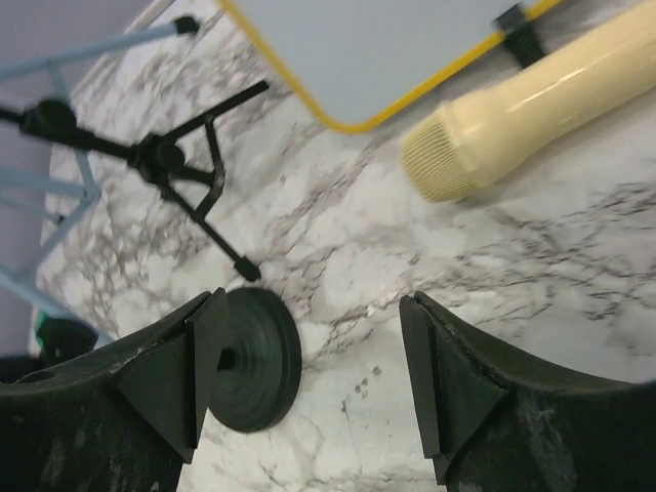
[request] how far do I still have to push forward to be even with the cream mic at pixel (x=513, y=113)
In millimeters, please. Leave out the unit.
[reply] 75
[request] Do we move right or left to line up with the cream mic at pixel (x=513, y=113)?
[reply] right
